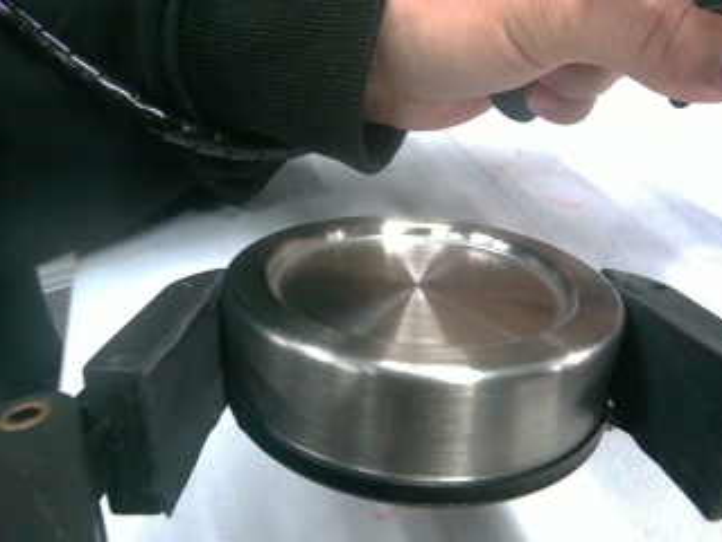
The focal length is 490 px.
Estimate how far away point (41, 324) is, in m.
0.369
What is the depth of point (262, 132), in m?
0.187
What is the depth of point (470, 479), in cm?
6.7
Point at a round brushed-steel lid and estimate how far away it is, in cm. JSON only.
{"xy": [423, 333], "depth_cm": 8.1}
